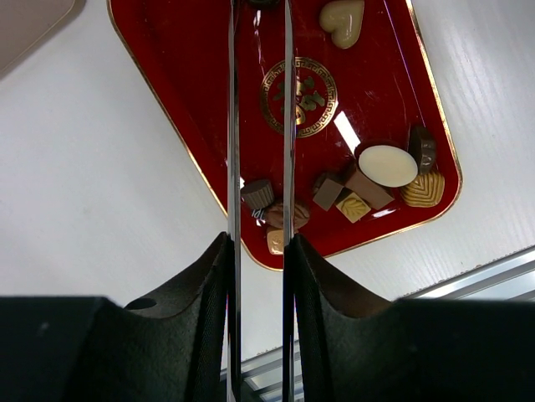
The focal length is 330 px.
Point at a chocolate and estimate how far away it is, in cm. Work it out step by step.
Position in the image: (422, 144)
Edges: (422, 126), (422, 173)
Size in the image = 173 - 126 = 47 px
Physical size ~ 3.2 cm
Depth = focal length * physical size / size in the image = 330 * 3.2 / 47 = 22.5 cm
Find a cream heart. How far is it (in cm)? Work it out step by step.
Position in the image: (340, 17)
Edges: (320, 24), (361, 24)
Size in the image = 361 - 320 = 41 px
Physical size ~ 2.5 cm
Depth = focal length * physical size / size in the image = 330 * 2.5 / 41 = 20.1 cm
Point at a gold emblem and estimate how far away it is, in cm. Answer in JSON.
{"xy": [316, 94], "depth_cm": 22.8}
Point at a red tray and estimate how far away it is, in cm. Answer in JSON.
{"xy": [374, 85], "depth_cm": 22.2}
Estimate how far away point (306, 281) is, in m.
0.09
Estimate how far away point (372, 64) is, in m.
0.22
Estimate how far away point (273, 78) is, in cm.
22.7
